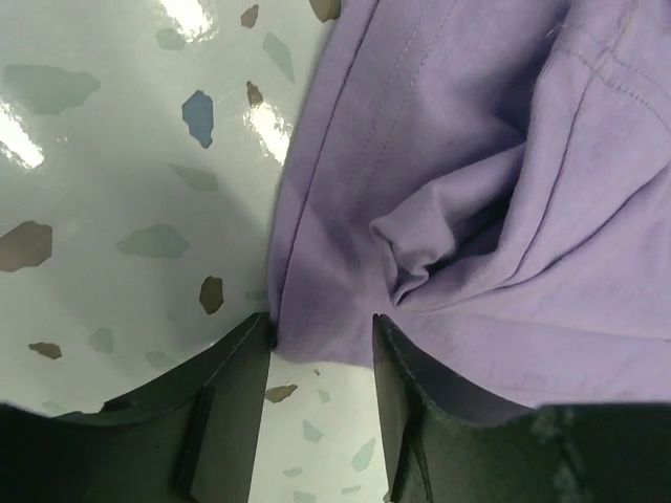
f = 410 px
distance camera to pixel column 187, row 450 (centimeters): 6.4
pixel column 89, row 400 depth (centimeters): 13.5
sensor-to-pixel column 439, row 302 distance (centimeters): 12.3
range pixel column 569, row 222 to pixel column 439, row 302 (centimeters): 4.8
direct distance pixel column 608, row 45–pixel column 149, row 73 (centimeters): 12.9
